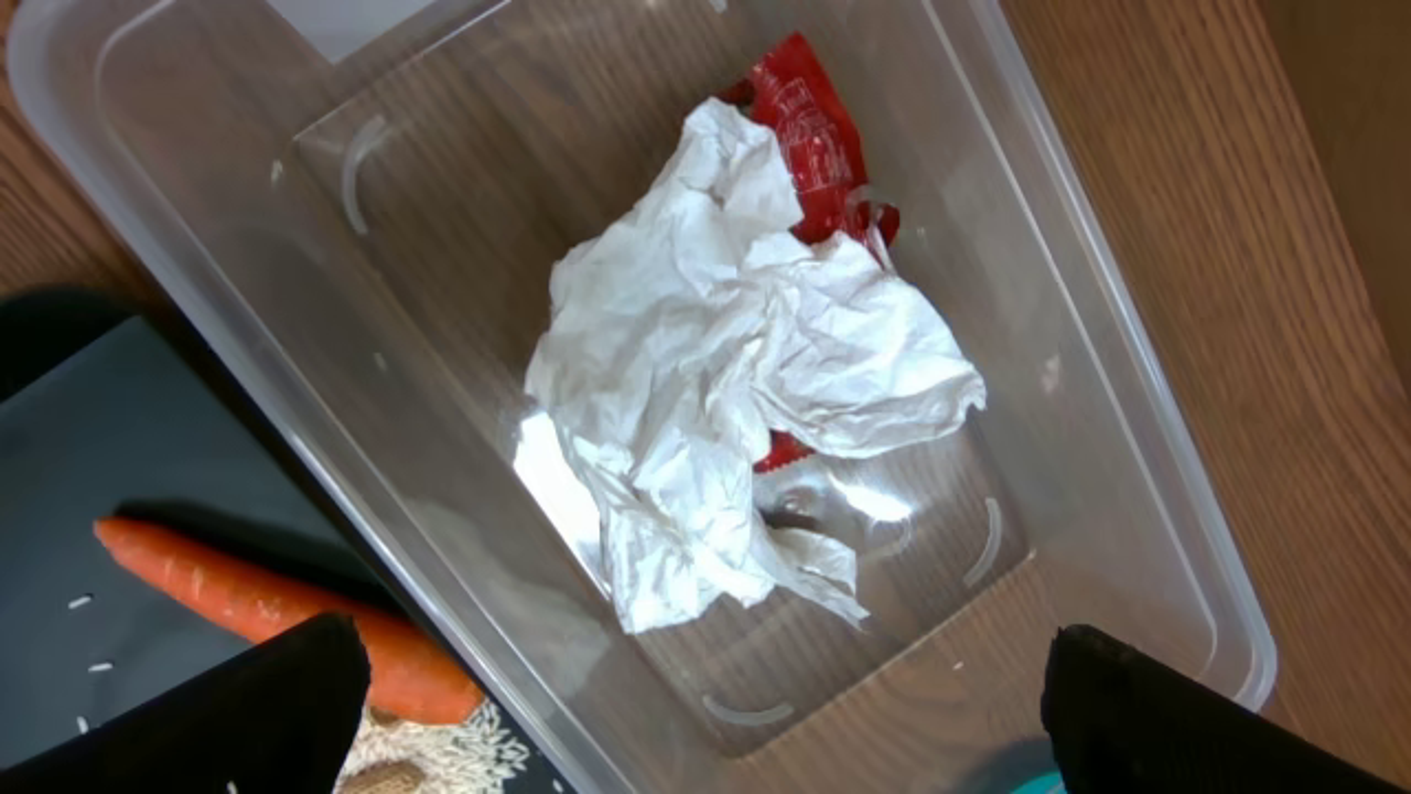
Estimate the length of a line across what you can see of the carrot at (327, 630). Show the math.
Actual span: about 13.2 cm
Edge pixels: (111, 518), (474, 707)
Span in the image = sqrt((474 - 111)^2 + (707 - 518)^2) = 409 px
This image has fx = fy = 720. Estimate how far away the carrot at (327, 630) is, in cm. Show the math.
Distance = focal length * actual span / span in the image = 720 * 13.2 / 409 = 23.2 cm
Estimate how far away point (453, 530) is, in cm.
25.9
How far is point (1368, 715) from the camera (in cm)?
36.9
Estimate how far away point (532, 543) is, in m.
0.266
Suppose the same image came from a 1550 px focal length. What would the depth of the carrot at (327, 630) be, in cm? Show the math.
Distance = focal length * actual span / span in the image = 1550 * 13.2 / 409 = 50.0 cm
